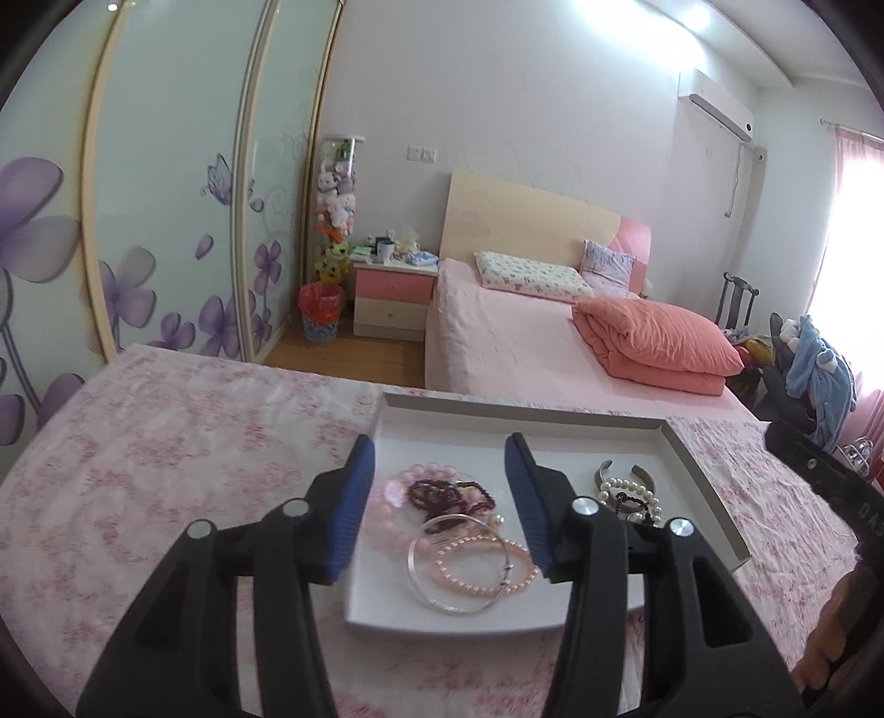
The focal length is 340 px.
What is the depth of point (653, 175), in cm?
185.0
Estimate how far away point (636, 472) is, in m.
0.29
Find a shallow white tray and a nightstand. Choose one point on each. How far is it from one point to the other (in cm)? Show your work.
Shallow white tray: pixel (415, 429), depth ≈ 31.1 cm
Nightstand: pixel (394, 295), depth ≈ 188.2 cm
Difference in the image plane ≈ 49.5 cm
Depth difference = 188.2 − 31.1 = 157.1 cm
Total distance = √(difference in the image plane² + depth difference²) = √(49.5² + 157.1²) = 164.7 cm
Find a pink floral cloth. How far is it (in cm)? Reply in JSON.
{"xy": [170, 439], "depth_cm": 23.4}
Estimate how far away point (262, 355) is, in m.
1.61
